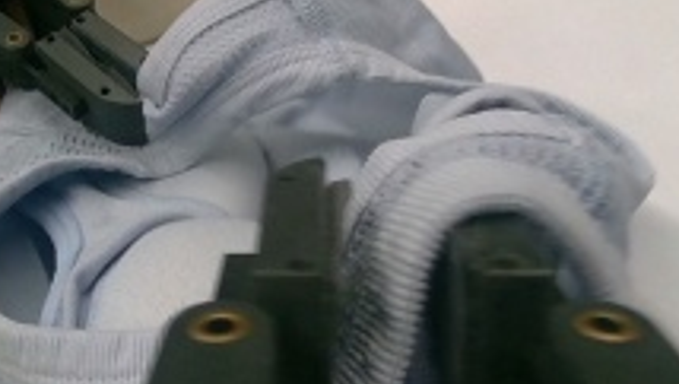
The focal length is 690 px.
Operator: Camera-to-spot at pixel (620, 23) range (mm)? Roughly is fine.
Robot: 306 millimeters
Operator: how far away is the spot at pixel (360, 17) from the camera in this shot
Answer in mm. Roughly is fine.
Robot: 181 millimeters
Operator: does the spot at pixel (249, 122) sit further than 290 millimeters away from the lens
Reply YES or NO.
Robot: NO
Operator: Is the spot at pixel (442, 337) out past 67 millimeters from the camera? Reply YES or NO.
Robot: YES
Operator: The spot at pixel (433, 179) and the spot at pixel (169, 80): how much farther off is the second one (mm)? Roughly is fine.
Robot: 86 millimeters
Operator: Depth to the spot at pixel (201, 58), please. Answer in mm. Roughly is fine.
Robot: 179 millimeters
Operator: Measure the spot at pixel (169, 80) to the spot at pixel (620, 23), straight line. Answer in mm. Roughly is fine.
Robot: 213 millimeters
